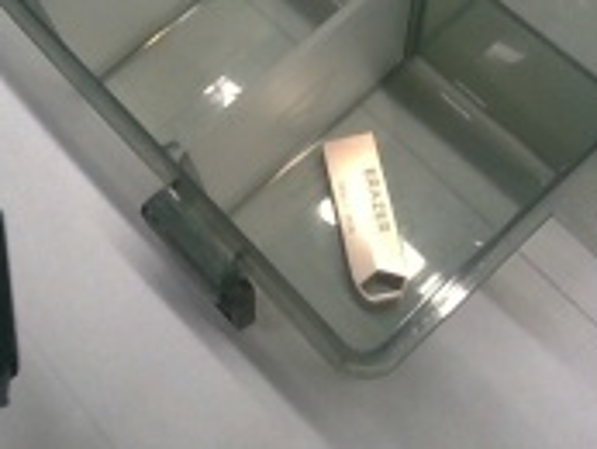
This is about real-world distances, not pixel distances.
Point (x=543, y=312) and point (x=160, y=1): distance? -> 111 mm
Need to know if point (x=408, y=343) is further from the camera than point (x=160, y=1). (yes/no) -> No
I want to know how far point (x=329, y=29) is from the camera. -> 136 mm
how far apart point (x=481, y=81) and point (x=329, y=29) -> 43 mm
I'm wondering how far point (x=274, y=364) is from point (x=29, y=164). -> 76 mm
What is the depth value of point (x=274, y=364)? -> 160 mm
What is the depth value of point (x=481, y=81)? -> 162 mm
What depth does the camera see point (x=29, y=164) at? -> 177 mm
